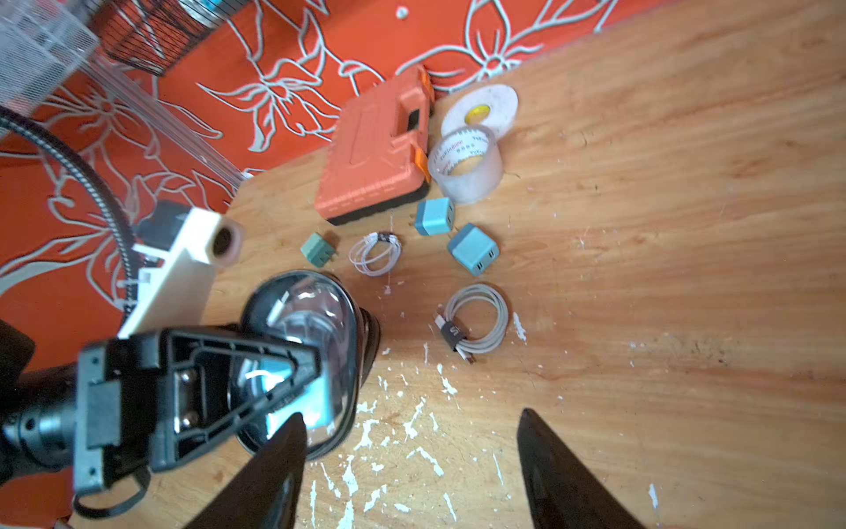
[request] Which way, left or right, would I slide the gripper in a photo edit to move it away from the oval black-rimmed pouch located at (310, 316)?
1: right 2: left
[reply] 1: right
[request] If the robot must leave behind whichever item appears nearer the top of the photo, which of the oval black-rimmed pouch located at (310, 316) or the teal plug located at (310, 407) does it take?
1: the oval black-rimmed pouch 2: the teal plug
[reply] 2: the teal plug
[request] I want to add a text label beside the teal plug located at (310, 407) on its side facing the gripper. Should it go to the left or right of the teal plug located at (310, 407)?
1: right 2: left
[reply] 1: right
